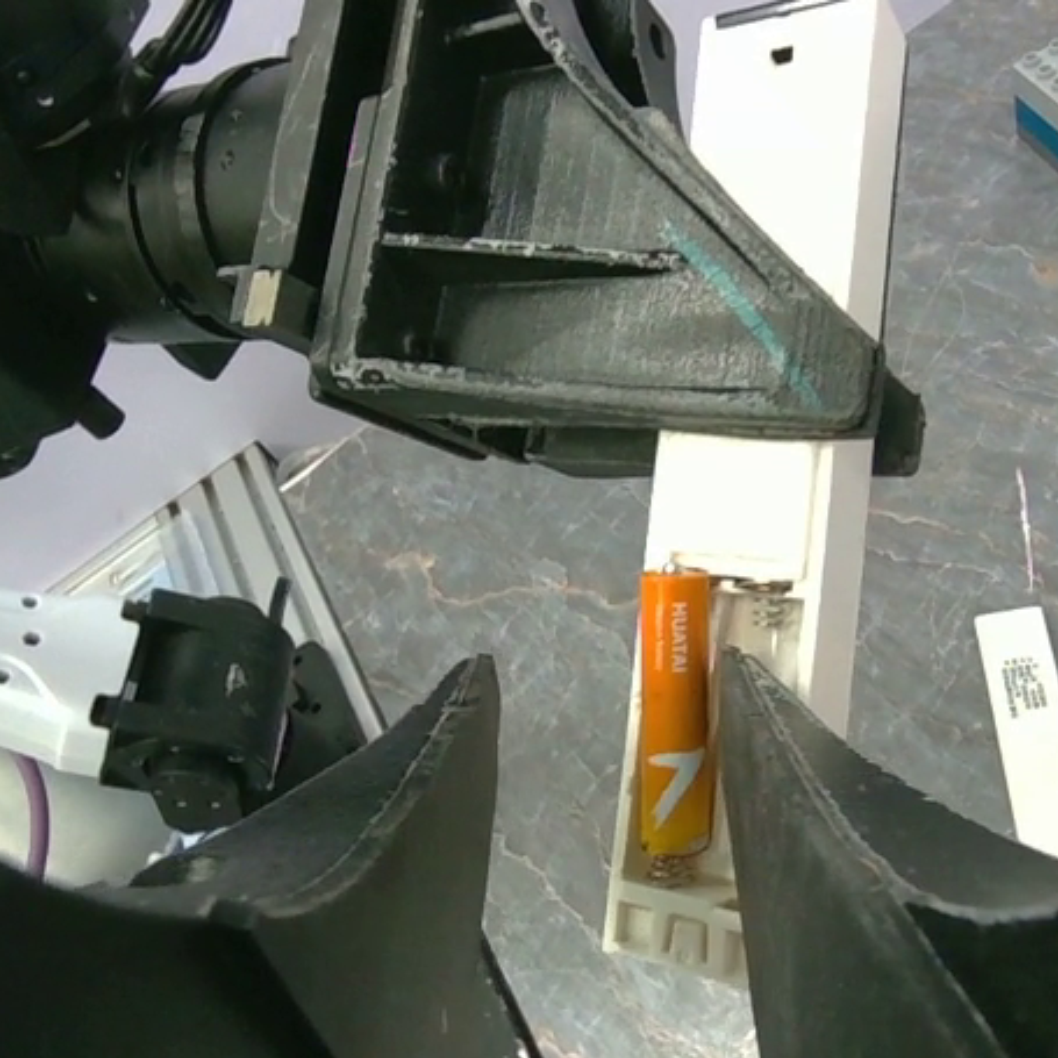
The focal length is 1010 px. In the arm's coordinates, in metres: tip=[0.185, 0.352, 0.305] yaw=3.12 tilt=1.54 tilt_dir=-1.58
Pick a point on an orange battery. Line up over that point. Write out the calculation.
Orange battery: pixel (675, 721)
Spot straight below the gripper: (621, 693)
Error right in the image ~ 0.008 m
Error up in the image ~ -0.006 m
Image right, in the arm's axes = (cos(yaw), sin(yaw)) = (cos(3.12), sin(3.12)) = (-1.000, 0.022)
Image up, in the arm's axes = (-sin(yaw), cos(yaw)) = (-0.022, -1.000)
Move = error right * image right + error up * image up = 0.008 * (-1.000, 0.022) + (-0.006) * (-0.022, -1.000) = (-0.008, 0.006) m
New position = tip + move = (0.185, 0.352) + (-0.008, 0.006) = (0.177, 0.358) m
Distance to move = sqrt((-0.008)**2 + 0.006**2) = 0.010 m
Lined up to begin with (within 0.02 m)? 0.010 < 0.02, so yes
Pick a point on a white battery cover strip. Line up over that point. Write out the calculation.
White battery cover strip: pixel (1038, 740)
Spot straight below the gripper: (621, 693)
Error right in the image ~ 0.076 m
Error up in the image ~ 0.113 m (as if seen from straight overhead; perspective puts the point's pixel below the landing spot)
Image right, in the arm's axes = (cos(yaw), sin(yaw)) = (cos(3.12), sin(3.12)) = (-1.000, 0.022)
Image up, in the arm's axes = (-sin(yaw), cos(yaw)) = (-0.022, -1.000)
Move = error right * image right + error up * image up = 0.076 * (-1.000, 0.022) + 0.113 * (-0.022, -1.000) = (-0.078, -0.111) m
New position = tip + move = (0.185, 0.352) + (-0.078, -0.111) = (0.107, 0.241) m
Distance to move = sqrt((-0.078)**2 + (-0.111)**2) = 0.136 m
Lined up to begin with (within 0.02 m)? 0.136 >= 0.02, so no
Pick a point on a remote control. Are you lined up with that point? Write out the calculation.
Remote control: pixel (770, 501)
Spot straight below the gripper: (621, 693)
Error right in the image ~ 0.029 m
Error up in the image ~ 0.020 m
Image right, in the arm's axes = (cos(yaw), sin(yaw)) = (cos(3.12), sin(3.12)) = (-1.000, 0.022)
Image up, in the arm's axes = (-sin(yaw), cos(yaw)) = (-0.022, -1.000)
Move = error right * image right + error up * image up = 0.029 * (-1.000, 0.022) + 0.020 * (-0.022, -1.000) = (-0.029, -0.019) m
New position = tip + move = (0.185, 0.352) + (-0.029, -0.019) = (0.156, 0.333) m
Distance to move = sqrt((-0.029)**2 + (-0.019)**2) = 0.035 m
Lined up (within 0.02 m)? 0.035 >= 0.02, so no
